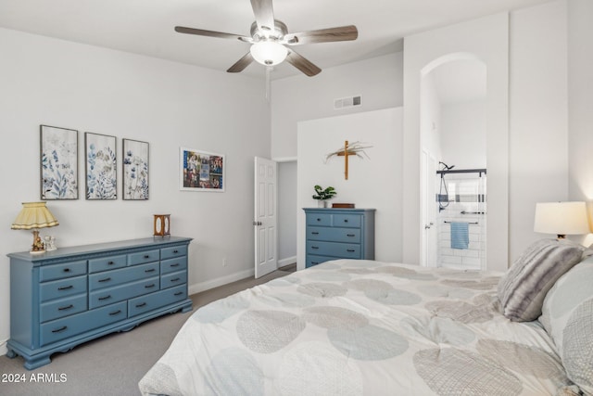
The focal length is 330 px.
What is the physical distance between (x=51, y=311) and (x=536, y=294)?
3329mm

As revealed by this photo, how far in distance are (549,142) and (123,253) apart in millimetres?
4285

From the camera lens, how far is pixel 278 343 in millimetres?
1316

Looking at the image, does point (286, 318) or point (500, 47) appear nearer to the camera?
point (286, 318)

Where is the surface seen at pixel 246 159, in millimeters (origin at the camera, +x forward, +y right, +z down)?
(5320, -802, -615)

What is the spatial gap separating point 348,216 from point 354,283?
7.05ft

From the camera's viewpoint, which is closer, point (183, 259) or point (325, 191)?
point (183, 259)

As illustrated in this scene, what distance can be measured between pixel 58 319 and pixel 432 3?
172 inches

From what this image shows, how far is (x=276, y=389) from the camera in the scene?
1.20 meters

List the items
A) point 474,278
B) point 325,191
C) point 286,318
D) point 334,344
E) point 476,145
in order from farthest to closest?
point 476,145
point 325,191
point 474,278
point 286,318
point 334,344

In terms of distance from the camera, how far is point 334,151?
15.7 feet

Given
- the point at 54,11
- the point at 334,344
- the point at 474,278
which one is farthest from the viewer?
the point at 54,11

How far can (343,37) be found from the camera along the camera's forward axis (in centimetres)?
257

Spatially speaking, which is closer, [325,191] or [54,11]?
[54,11]

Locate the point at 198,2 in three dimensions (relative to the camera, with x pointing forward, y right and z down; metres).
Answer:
(2.95, -0.88, -1.75)

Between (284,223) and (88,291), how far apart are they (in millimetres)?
4025

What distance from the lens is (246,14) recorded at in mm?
3244

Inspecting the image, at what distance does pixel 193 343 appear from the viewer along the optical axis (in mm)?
1479

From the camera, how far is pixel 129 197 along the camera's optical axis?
3775 millimetres

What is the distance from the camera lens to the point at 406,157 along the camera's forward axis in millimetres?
3961

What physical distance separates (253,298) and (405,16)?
321 centimetres

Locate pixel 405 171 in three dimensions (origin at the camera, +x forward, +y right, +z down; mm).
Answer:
(3967, 1314, -324)

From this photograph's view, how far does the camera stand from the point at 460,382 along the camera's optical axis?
1021mm
